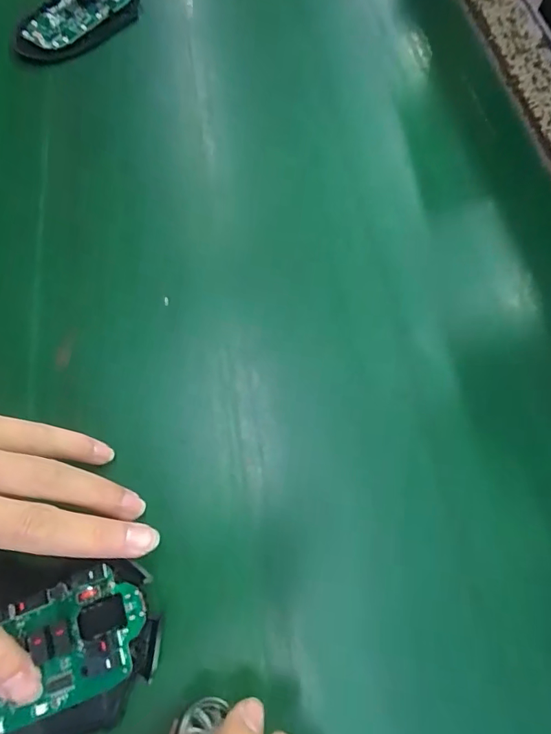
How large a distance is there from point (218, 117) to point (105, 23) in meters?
0.540

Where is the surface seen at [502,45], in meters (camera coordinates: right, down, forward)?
(0.181, -0.258, 0.353)

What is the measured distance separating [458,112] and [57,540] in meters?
0.395

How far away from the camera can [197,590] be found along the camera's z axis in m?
0.487

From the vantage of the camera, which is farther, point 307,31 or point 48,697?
point 307,31

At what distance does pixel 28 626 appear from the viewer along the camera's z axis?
0.182m

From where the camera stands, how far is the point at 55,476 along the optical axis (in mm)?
173

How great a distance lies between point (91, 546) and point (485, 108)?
38.8cm

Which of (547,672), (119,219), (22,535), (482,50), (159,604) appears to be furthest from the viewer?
(119,219)

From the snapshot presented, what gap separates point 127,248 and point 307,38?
0.418 m

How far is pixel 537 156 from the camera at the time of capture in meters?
0.304

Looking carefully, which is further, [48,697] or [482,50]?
[482,50]

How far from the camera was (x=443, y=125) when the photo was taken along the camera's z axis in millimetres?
349

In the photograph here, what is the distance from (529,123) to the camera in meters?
0.315

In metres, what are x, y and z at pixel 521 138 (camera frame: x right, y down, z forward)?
(0.172, -0.161, 0.311)

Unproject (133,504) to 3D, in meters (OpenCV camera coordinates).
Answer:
(-0.067, 0.064, 0.199)

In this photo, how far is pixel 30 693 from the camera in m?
0.169

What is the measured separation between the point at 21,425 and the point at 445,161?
34.9 cm

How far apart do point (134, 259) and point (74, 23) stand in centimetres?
41.4

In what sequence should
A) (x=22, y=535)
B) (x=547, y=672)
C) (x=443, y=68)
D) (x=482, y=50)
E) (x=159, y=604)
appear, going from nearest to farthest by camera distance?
1. (x=22, y=535)
2. (x=547, y=672)
3. (x=482, y=50)
4. (x=443, y=68)
5. (x=159, y=604)

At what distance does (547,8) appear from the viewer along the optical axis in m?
0.400

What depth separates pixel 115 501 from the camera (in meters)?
0.193

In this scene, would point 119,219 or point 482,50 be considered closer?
point 482,50
